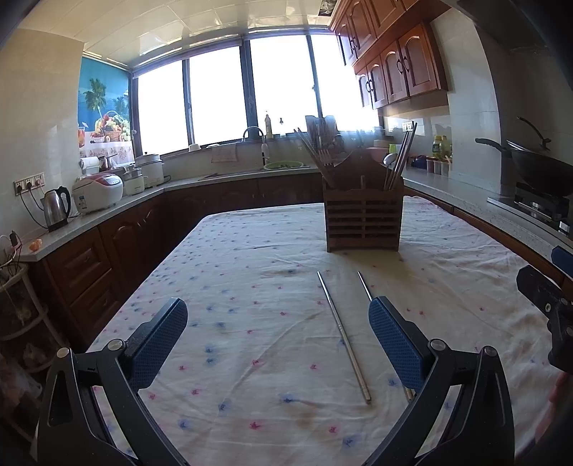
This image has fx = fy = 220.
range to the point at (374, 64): 1.20 m
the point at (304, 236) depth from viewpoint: 0.49 m
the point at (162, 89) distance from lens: 1.80 m
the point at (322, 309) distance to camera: 0.26 m
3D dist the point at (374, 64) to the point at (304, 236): 1.66 m
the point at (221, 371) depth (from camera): 0.18 m
